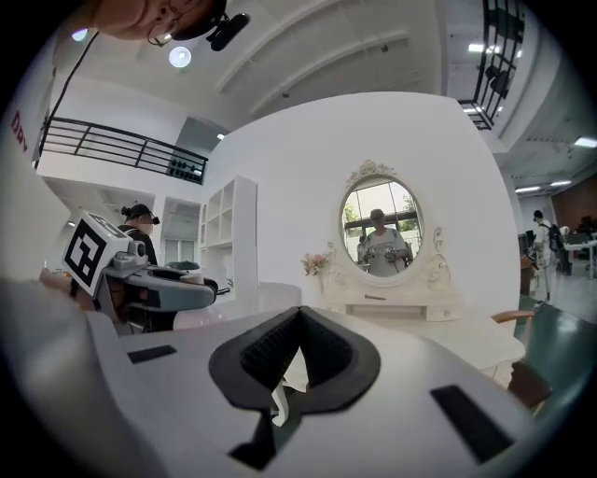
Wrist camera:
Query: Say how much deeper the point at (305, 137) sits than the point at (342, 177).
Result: 0.24 m.
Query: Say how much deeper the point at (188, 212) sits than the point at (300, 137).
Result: 2.01 m.
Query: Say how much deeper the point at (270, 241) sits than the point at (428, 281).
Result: 0.70 m.
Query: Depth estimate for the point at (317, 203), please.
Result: Maybe 0.96 m.
